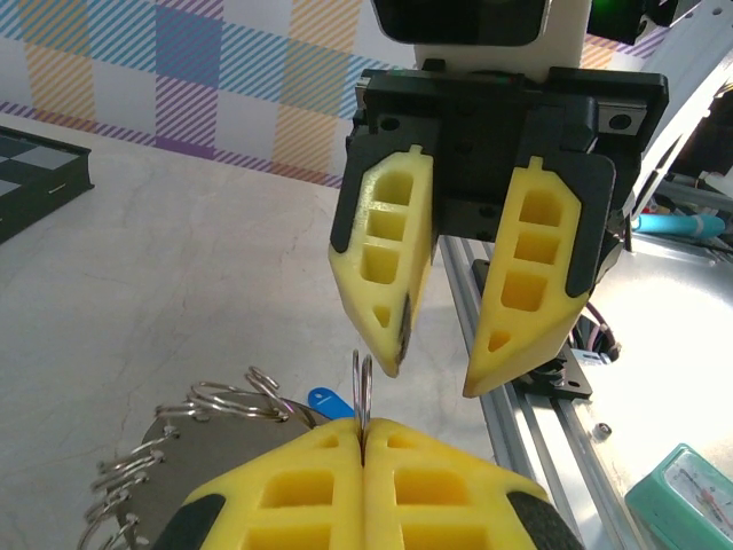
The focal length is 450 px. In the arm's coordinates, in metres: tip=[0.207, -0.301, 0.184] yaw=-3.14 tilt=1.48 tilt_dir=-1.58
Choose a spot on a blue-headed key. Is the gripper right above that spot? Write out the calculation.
Blue-headed key: at (329, 402)
Where the gripper would land: below the image
Gap right in the image ≈ 0.010 m
Gap up in the image ≈ 0.160 m
Image right, in the arm's axes = (cos(yaw), sin(yaw)) = (cos(-3.14), sin(-3.14)) = (-1.000, -0.002)
Image up, in the arm's axes = (-sin(yaw), cos(yaw)) = (0.002, -1.000)
Move = gap right · image right + gap up · image up = 0.010 · (-1.000, -0.002) + 0.160 · (0.002, -1.000) = (-0.010, -0.160) m
Goal = tip + move = (0.207, -0.301) + (-0.010, -0.160) = (0.197, -0.461) m
Distance to move = √((-0.010)² + (-0.160)²) = 0.160 m
Lined up (within 0.02 m)? 0.160 ≥ 0.02, so no
